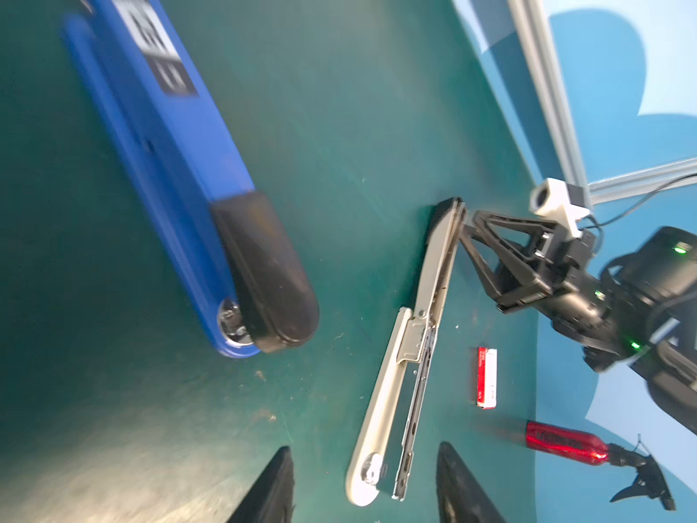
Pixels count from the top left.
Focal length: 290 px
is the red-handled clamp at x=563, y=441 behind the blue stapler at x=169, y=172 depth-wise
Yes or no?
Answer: Yes
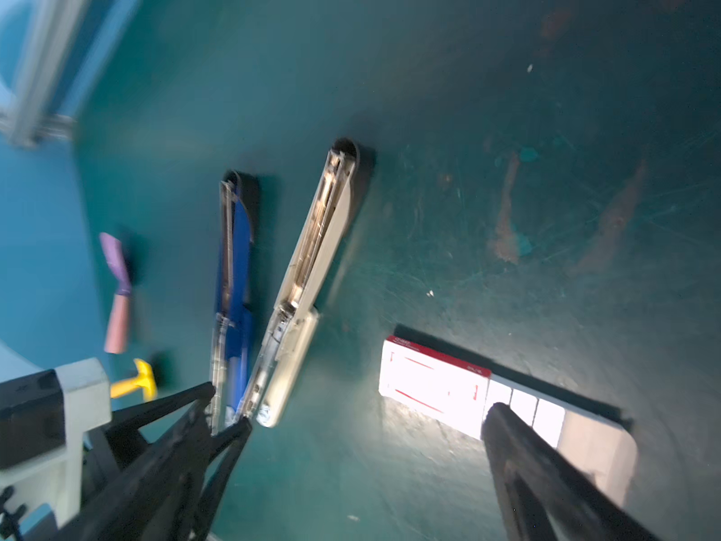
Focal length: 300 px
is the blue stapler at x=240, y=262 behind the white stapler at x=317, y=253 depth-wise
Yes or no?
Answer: Yes
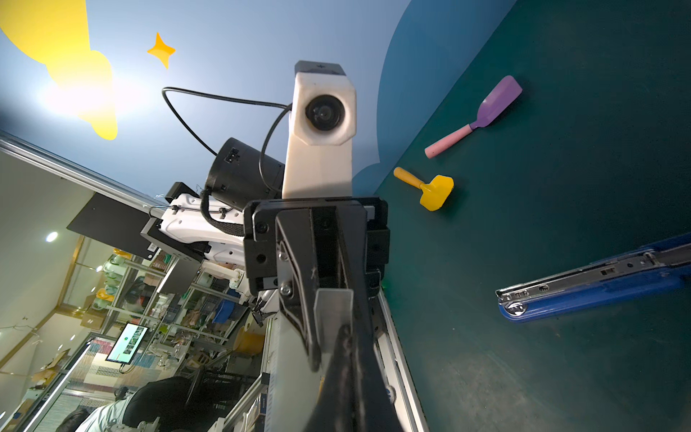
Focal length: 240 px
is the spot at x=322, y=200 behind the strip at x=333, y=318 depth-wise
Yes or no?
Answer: Yes
